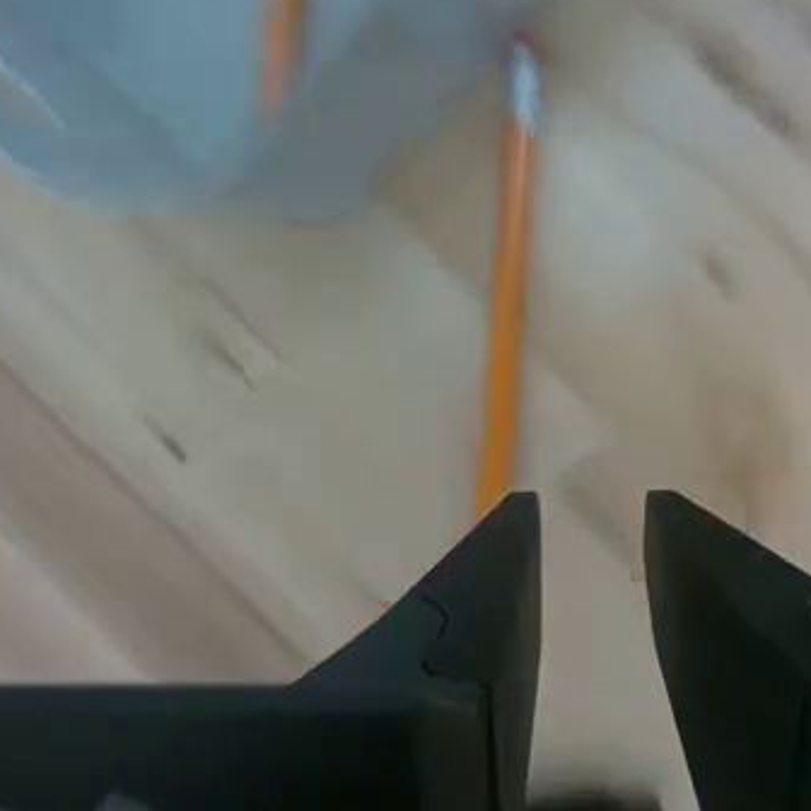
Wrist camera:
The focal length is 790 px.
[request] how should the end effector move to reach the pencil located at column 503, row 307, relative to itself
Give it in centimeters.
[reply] It needs 1.4 centimetres to the left, 0.6 centimetres up and 8.9 centimetres forward.
